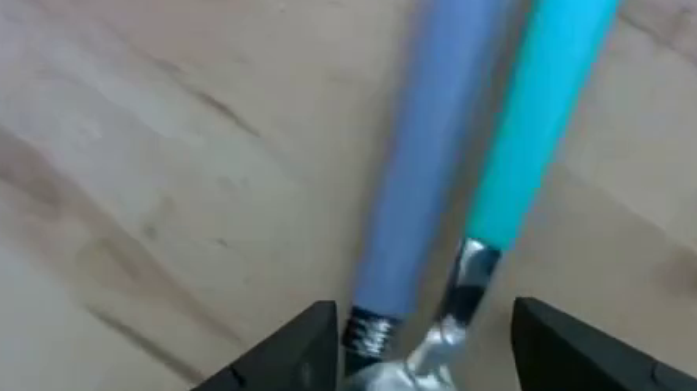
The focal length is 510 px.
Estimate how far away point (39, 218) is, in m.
0.127
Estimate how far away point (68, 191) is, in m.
0.127
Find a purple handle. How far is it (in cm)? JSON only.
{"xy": [422, 150], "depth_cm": 11.2}
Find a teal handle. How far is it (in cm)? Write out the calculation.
Pixel: (547, 105)
Endpoints: (510, 84), (572, 109)
Apparent size = √((572 - 510)² + (109 - 84)²) = 67 px
Actual size ≈ 1.3 cm
Depth = focal length · actual size / apparent size = 510 · 1.3 / 67 = 9.9 cm
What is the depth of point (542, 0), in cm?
9.5
